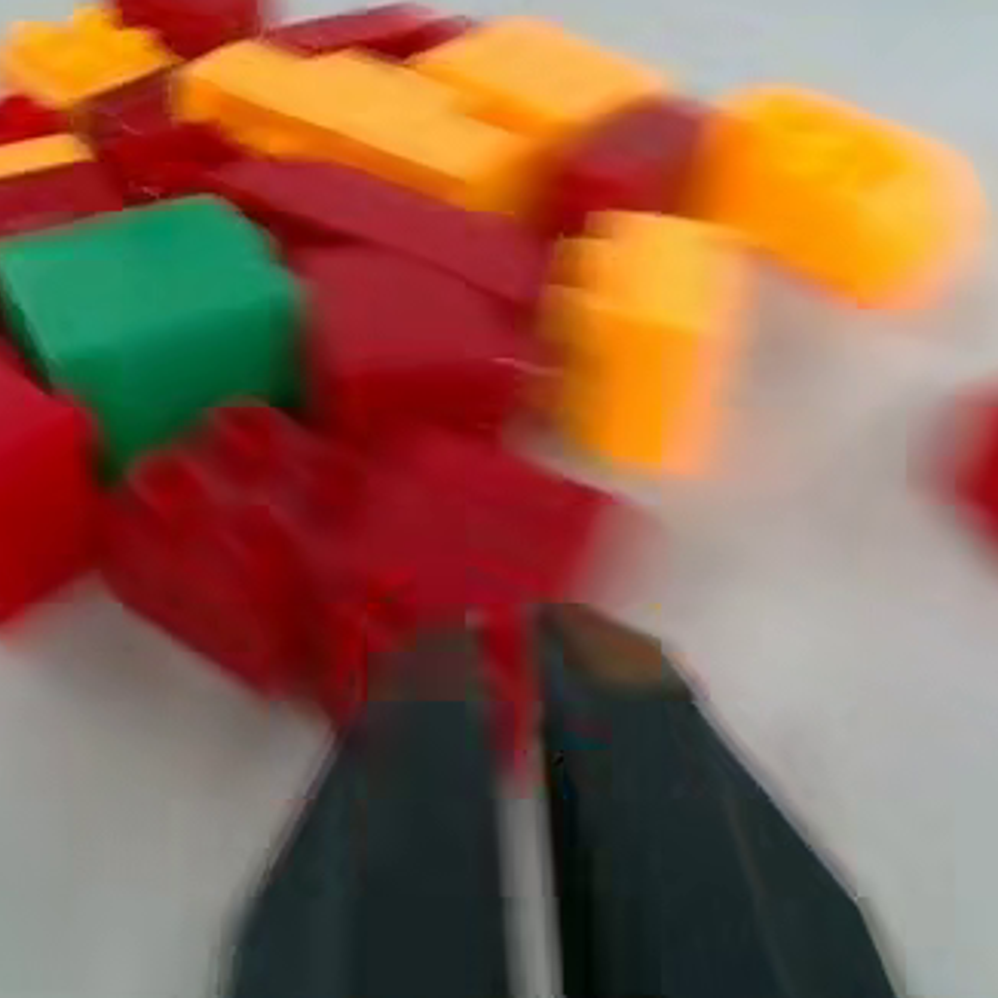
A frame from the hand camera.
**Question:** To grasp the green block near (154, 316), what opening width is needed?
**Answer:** Something like 3.8 cm.

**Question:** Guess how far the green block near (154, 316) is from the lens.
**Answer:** About 16.7 cm from the camera.

